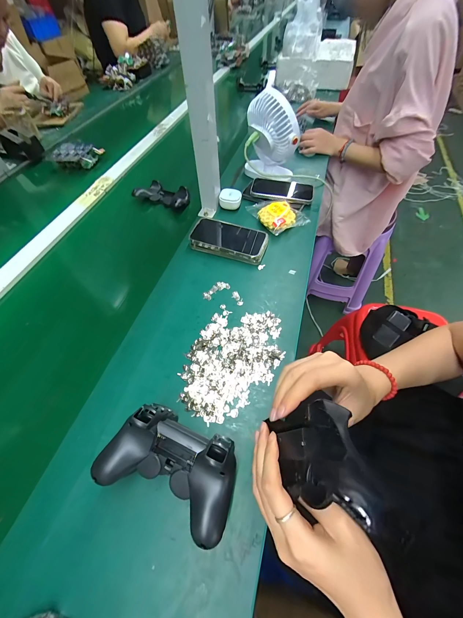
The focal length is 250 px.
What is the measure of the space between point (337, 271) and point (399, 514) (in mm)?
1410

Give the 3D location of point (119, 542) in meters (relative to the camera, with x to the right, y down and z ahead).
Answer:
(-0.130, 0.271, 0.285)

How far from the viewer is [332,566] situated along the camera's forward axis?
0.18 metres

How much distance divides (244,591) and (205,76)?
2.354 feet

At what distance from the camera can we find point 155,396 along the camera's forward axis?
38.4 centimetres

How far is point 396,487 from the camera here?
341 mm

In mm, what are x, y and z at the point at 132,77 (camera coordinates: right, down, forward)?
(-517, -1212, 1283)

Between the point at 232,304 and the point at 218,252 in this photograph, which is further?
the point at 218,252

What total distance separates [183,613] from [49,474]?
8.58 inches

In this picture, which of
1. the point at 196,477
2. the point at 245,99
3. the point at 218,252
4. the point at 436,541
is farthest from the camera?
the point at 245,99

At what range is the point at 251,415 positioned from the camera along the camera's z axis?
35.5 centimetres

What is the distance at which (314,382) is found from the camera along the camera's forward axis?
230 millimetres

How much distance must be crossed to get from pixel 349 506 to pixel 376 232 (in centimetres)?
95.0

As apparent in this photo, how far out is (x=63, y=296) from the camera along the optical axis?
0.83 metres

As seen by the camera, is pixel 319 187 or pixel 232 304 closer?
pixel 232 304

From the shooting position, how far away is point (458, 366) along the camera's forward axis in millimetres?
367

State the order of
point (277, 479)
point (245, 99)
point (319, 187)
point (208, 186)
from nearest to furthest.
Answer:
point (277, 479), point (208, 186), point (319, 187), point (245, 99)

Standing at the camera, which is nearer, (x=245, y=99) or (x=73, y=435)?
(x=73, y=435)

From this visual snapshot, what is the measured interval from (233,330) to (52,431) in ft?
2.28

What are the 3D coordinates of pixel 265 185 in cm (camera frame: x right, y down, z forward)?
(9.4, -34.4, 68.4)

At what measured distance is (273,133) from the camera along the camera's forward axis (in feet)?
1.92

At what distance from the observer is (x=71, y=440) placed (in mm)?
339

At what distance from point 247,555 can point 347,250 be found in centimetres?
98.1
